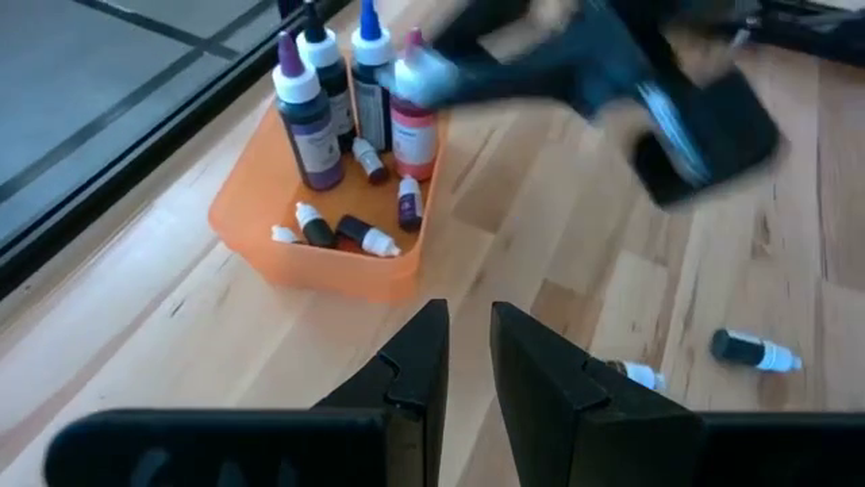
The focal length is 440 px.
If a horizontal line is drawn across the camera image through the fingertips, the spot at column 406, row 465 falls below it.
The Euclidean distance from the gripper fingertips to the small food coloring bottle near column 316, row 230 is 23cm.
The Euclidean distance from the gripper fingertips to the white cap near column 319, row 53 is 26cm.
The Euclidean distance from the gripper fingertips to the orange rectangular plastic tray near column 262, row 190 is 25cm.
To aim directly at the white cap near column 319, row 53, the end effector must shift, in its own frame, up.
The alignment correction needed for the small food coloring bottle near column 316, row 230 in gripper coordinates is 10cm to the left and 4cm down.
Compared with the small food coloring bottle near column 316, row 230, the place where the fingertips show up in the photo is lower.
